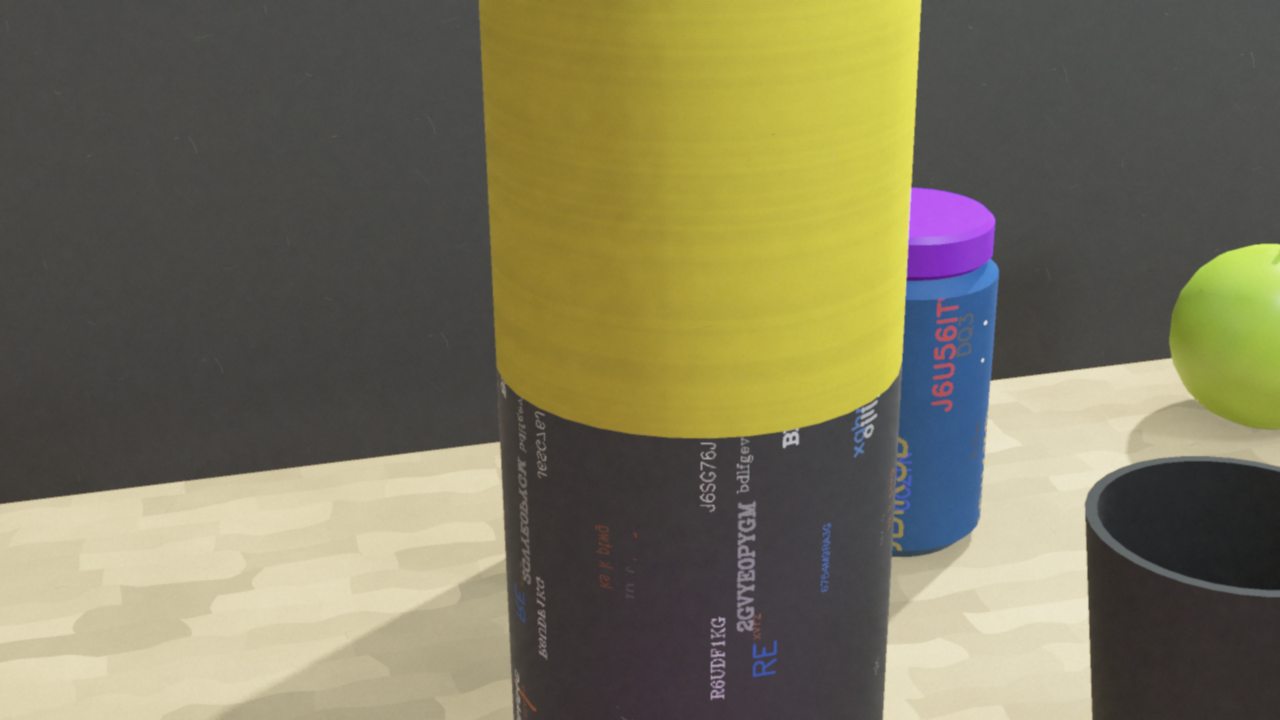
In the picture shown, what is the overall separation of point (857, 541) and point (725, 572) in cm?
3.2

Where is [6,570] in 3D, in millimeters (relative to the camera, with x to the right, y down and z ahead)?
(-222, 74, 594)

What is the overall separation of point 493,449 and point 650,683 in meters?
0.333

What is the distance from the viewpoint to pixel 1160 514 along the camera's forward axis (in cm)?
45.8

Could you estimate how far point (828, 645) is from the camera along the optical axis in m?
0.358

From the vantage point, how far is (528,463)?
35.2 cm

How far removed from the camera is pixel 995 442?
0.679m

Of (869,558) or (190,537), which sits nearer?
(869,558)

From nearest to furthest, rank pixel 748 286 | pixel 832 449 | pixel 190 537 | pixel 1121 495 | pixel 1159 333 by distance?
pixel 748 286, pixel 832 449, pixel 1121 495, pixel 190 537, pixel 1159 333

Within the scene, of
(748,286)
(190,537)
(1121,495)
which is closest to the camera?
(748,286)

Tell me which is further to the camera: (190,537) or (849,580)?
(190,537)

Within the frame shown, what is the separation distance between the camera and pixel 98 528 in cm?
62.2

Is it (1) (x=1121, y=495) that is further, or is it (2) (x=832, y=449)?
(1) (x=1121, y=495)

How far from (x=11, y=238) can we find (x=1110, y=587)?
492 mm

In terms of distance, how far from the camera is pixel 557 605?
0.358 m

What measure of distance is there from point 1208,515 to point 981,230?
0.136 meters

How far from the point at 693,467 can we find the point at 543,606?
0.054 meters

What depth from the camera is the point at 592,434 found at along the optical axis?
0.335 metres

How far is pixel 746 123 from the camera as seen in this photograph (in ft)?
1.001

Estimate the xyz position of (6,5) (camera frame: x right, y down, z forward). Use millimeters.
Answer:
(-253, -142, 677)

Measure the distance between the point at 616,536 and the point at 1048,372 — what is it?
0.574 meters

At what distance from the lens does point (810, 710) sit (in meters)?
0.361

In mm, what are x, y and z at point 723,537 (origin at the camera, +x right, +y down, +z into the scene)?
(17, 35, 338)
